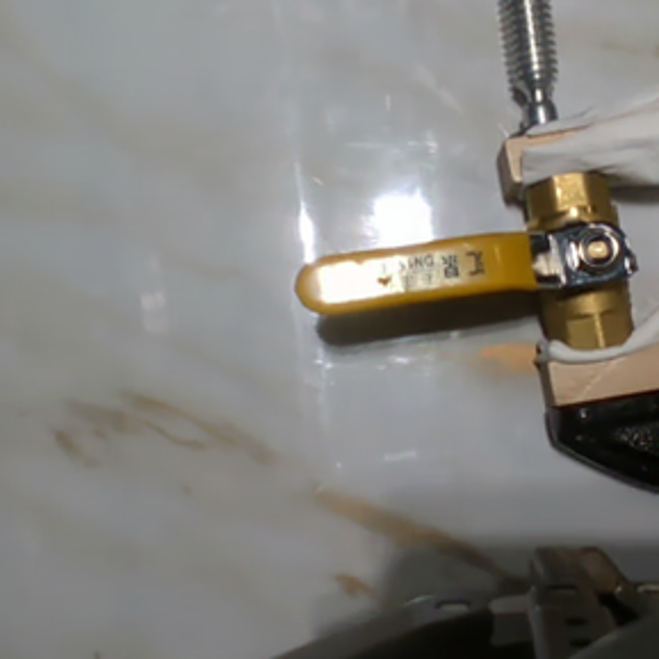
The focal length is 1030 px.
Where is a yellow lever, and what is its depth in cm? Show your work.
Location: (466, 265)
Opposite edges: (296, 289), (529, 259)
Apparent size = sqrt((529 - 296)^2 + (289 - 259)^2) = 235 px
True size ≈ 6.6 cm
Distance = focal length * true size / apparent size = 1030 * 6.6 / 235 = 28.9 cm
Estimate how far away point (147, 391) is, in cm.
35.1
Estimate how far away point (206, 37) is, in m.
0.358
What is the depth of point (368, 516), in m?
0.348
